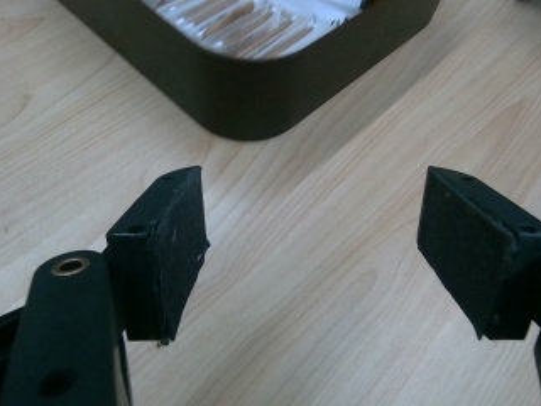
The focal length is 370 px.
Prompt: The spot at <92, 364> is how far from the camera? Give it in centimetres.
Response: 5.1 cm.

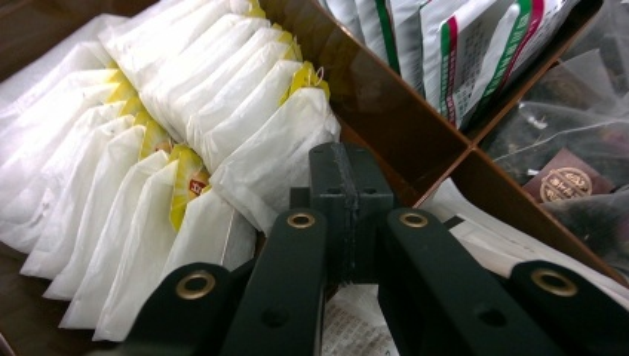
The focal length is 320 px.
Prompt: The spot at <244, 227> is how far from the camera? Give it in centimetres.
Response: 12.0 cm.

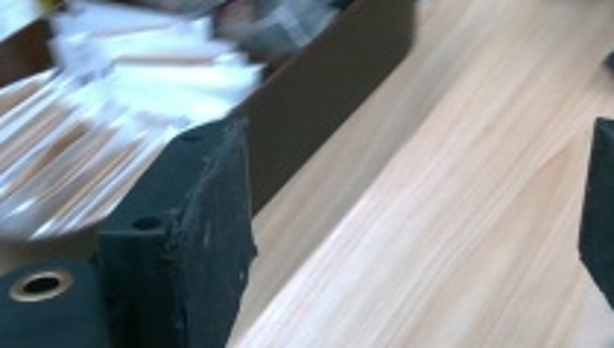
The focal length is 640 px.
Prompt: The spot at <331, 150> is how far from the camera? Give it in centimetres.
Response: 30.6 cm.

